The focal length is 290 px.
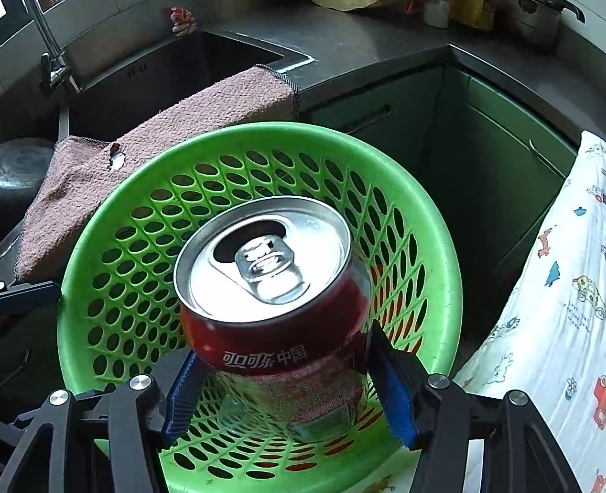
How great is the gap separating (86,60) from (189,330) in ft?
2.33

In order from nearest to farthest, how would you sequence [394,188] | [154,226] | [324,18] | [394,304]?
[394,188] < [394,304] < [154,226] < [324,18]

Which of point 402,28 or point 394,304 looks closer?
point 394,304

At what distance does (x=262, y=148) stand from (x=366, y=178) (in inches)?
3.60

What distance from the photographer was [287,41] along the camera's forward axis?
1.313 ft

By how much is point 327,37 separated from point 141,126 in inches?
13.12

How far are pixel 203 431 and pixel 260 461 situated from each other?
2.33 inches

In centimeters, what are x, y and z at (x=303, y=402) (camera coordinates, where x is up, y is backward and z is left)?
(-5.6, -9.4, -0.1)

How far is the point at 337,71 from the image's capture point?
1.087ft

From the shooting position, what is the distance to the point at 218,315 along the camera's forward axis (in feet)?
0.26

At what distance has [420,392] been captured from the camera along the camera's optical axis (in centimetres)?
7.5

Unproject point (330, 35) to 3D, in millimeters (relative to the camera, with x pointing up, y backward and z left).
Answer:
(363, -410, -52)

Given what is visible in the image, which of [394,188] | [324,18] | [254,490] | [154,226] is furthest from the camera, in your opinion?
[324,18]

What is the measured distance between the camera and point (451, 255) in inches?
6.13

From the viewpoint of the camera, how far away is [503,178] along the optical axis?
1.616ft

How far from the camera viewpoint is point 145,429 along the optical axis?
57 millimetres

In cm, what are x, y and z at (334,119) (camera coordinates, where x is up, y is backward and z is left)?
(17.7, -38.3, -4.6)

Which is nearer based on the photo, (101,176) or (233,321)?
(233,321)

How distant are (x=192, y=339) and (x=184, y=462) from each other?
109 mm

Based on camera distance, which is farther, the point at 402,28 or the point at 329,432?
the point at 402,28

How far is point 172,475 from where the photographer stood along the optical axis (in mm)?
106

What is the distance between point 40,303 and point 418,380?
8.73 inches

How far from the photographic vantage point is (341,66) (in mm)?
339
